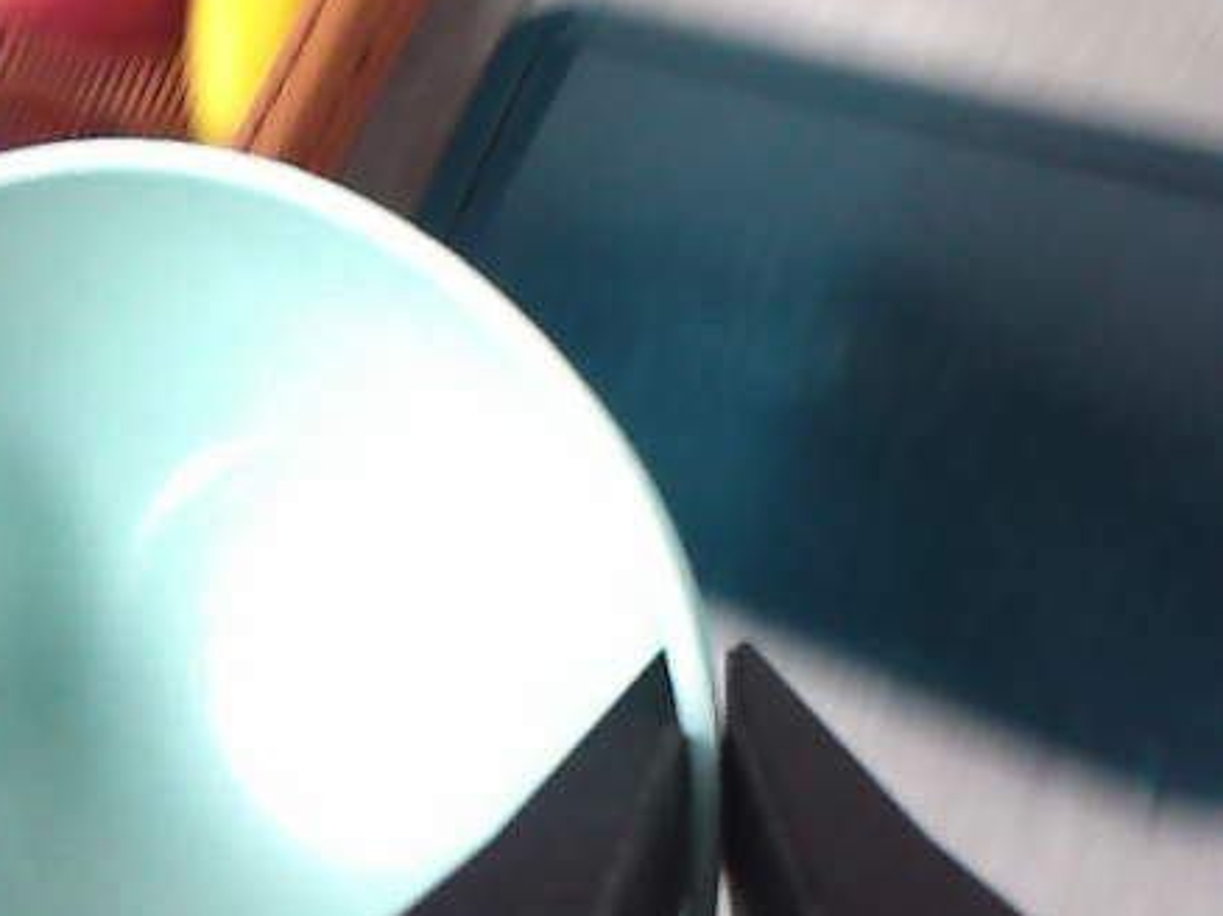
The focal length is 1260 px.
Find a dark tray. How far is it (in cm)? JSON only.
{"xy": [1034, 406], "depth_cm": 31.2}
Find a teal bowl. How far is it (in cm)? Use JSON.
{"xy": [227, 559], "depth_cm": 17.2}
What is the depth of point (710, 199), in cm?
35.1
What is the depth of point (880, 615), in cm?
30.7
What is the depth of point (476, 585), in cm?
16.4
